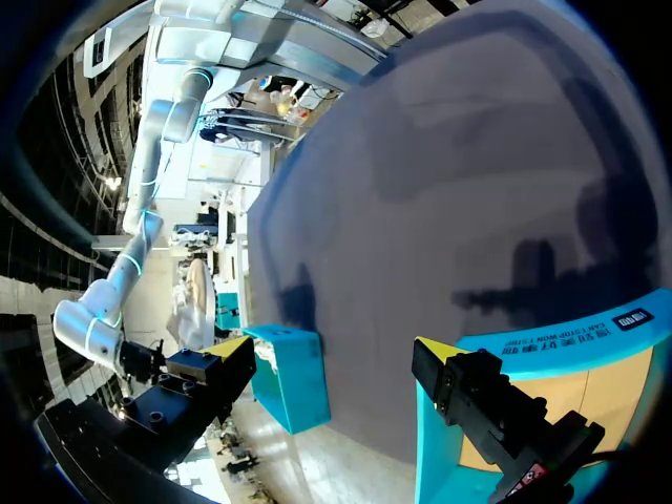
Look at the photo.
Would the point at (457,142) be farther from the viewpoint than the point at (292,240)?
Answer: no
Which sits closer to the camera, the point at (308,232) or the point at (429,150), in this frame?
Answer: the point at (429,150)
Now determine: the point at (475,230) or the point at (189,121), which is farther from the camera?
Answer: the point at (189,121)
